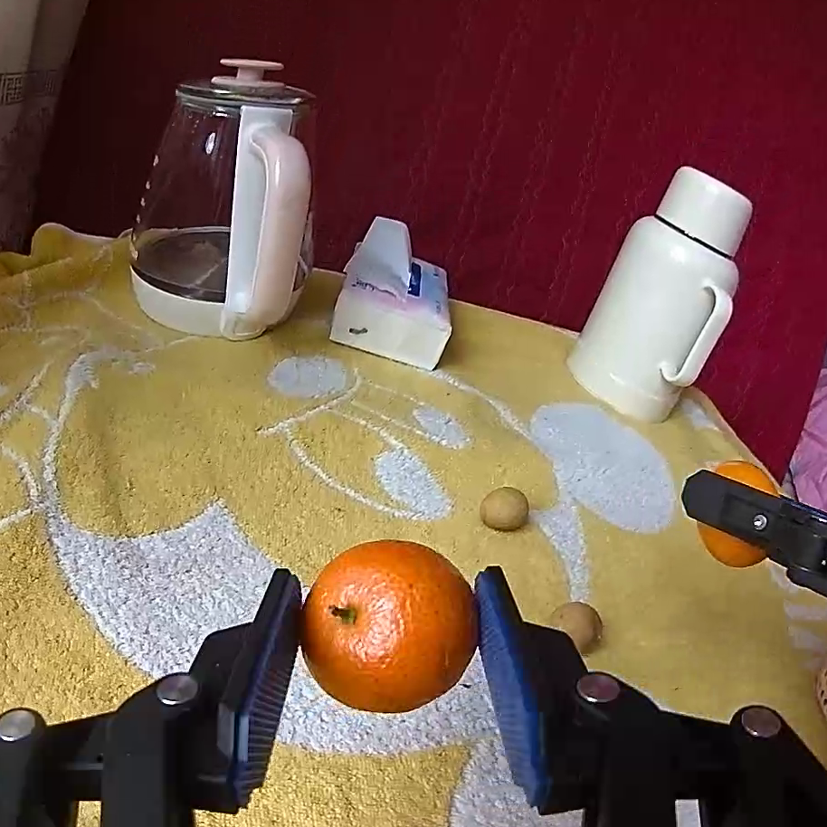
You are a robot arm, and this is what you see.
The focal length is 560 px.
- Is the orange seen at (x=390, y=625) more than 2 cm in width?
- yes
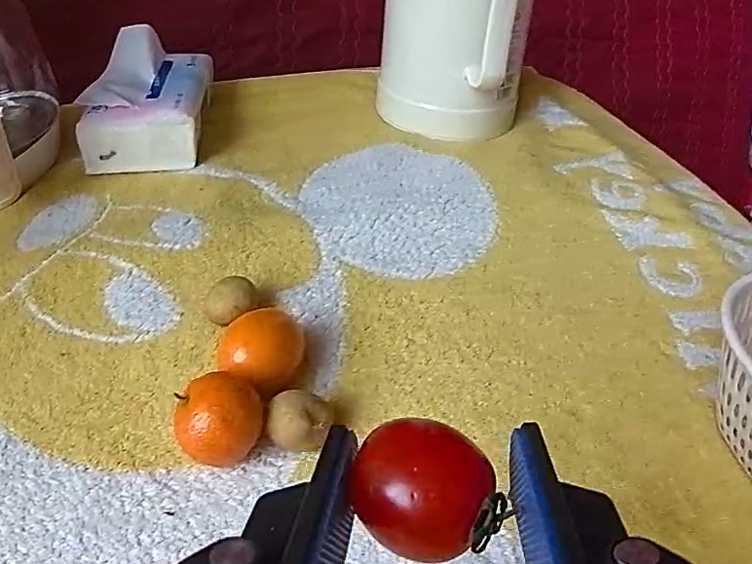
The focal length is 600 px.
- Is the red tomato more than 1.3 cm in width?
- yes
